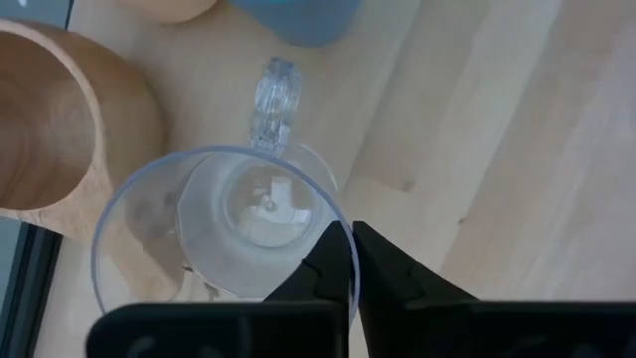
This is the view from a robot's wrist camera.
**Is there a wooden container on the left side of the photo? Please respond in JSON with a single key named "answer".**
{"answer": "yes"}

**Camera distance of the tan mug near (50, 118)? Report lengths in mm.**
About 189 mm

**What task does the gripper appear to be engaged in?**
Grasping or moving a clear cup

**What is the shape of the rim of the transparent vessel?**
The rim of the transparent vessel is round.

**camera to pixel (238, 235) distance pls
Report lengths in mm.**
About 147 mm

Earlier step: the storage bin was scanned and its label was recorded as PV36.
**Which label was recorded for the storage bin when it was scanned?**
PV36

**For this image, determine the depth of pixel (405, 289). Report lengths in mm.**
About 62 mm

